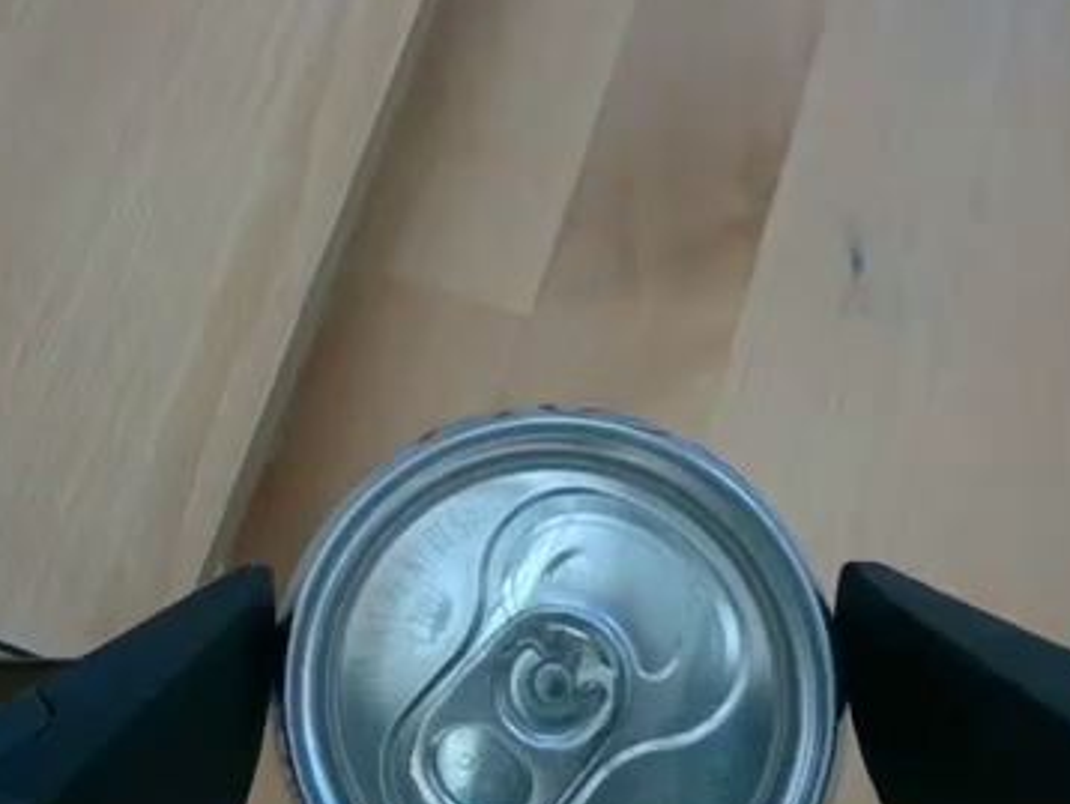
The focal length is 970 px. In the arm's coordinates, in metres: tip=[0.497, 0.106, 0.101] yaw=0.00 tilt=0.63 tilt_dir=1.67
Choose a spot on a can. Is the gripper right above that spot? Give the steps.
Can: at (554, 682)
Going straight down, the gripper lands at: (540, 606)
Offset right in the picture ≈ 0.001 m
Offset up in the picture ≈ -0.009 m
Picture right, in the arm's axes = (cos(yaw), sin(yaw)) = (cos(0.00), sin(0.00)) = (1.000, 0.000)
Picture up, in the arm's axes = (-sin(yaw), cos(yaw)) = (0.000, 1.000)
Move = offset right · picture right + offset up · picture up = 0.001 · (1.000, 0.000) + (-0.009) · (0.000, 1.000) = (0.001, -0.009) m
New position = tip + move = (0.497, 0.106) + (0.001, -0.009) = (0.498, 0.097) m
Length of the move = √(0.001² + (-0.009)²) = 0.009 m
Lined up (within 0.02 m)? 0.009 < 0.02, so yes
